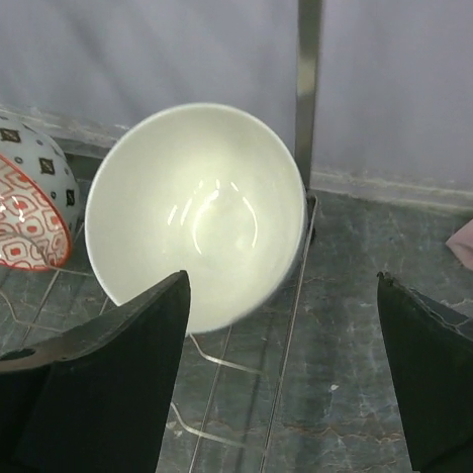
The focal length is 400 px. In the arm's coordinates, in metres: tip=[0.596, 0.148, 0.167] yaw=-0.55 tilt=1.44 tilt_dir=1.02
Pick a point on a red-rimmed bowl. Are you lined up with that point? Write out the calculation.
Red-rimmed bowl: at (25, 229)
Spot straight below the gripper: (276, 366)
Gap right in the picture ≈ -0.181 m
Gap up in the picture ≈ 0.083 m
Picture right, in the arm's axes = (cos(yaw), sin(yaw)) = (cos(-0.55), sin(-0.55)) = (0.853, -0.523)
Picture up, in the arm's axes = (-sin(yaw), cos(yaw)) = (0.523, 0.853)
Move = gap right × picture right + gap up × picture up = -0.181 × (0.853, -0.523) + 0.083 × (0.523, 0.853) = (-0.111, 0.165) m
New position = tip + move = (0.596, 0.148) + (-0.111, 0.165) = (0.485, 0.313) m
Length of the move = √((-0.111)² + 0.165²) = 0.199 m
Lined up (within 0.02 m)? 0.199 ≥ 0.02, so no
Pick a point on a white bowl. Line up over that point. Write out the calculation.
White bowl: at (198, 192)
Spot straight below the gripper: (276, 366)
Gap right in the picture ≈ -0.049 m
Gap up in the picture ≈ 0.079 m
Picture right, in the arm's axes = (cos(yaw), sin(yaw)) = (cos(-0.55), sin(-0.55)) = (0.853, -0.523)
Picture up, in the arm's axes = (-sin(yaw), cos(yaw)) = (0.523, 0.853)
Move = gap right × picture right + gap up × picture up = -0.049 × (0.853, -0.523) + 0.079 × (0.523, 0.853) = (0.000, 0.093) m
New position = tip + move = (0.596, 0.148) + (0.000, 0.093) = (0.596, 0.241) m
Length of the move = √(0.000² + 0.093²) = 0.093 m
Lined up before the move (within 0.02 m)? 0.093 ≥ 0.02, so no
